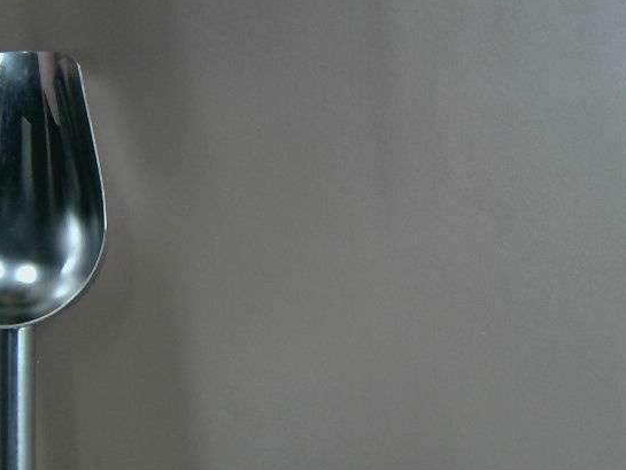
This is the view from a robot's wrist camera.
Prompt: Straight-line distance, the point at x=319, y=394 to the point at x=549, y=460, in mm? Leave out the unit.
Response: 146

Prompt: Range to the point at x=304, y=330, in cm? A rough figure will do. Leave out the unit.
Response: 31

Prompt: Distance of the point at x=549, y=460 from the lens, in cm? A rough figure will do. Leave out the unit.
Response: 33

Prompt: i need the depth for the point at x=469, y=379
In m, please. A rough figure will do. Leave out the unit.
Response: 0.32

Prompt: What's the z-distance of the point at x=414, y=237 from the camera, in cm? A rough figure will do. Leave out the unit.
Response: 31

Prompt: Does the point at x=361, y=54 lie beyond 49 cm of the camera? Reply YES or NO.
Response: NO

